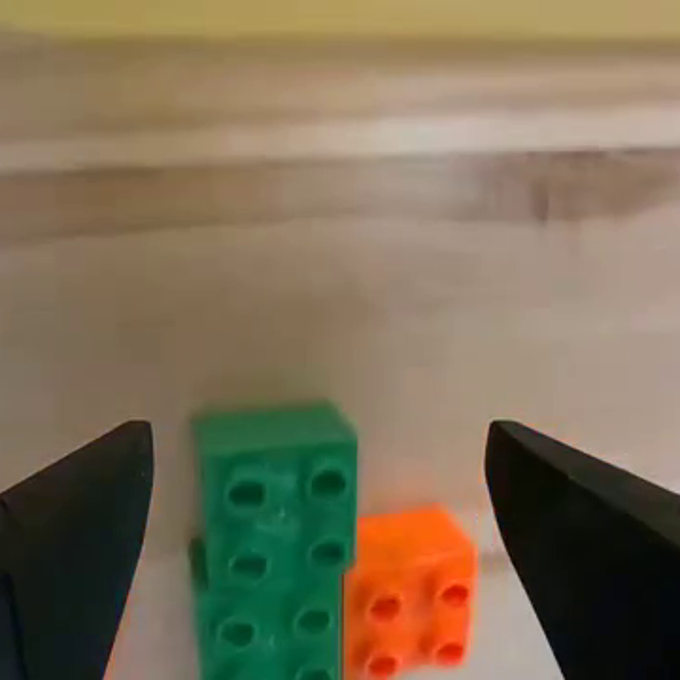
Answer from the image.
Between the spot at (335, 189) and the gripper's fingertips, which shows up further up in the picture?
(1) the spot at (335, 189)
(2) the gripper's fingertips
1

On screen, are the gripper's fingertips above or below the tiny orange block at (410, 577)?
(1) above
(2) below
1

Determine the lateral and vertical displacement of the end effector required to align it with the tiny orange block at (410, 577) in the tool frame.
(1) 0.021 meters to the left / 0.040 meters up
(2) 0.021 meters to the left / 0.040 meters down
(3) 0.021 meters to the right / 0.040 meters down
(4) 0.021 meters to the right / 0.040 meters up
3

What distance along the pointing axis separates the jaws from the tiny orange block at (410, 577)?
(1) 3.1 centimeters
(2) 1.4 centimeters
2

